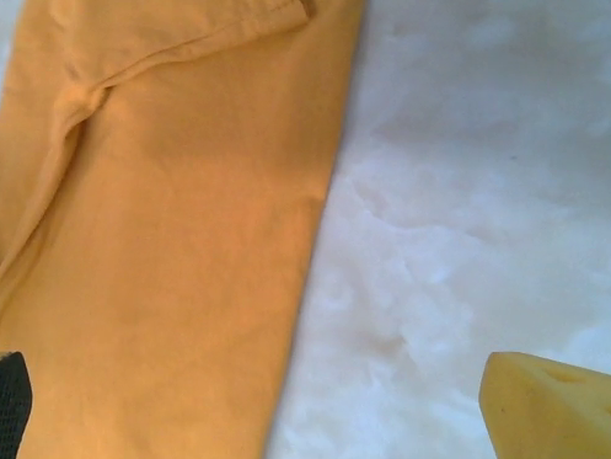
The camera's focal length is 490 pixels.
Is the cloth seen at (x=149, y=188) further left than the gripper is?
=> yes
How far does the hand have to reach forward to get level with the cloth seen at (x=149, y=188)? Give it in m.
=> 0.125 metres
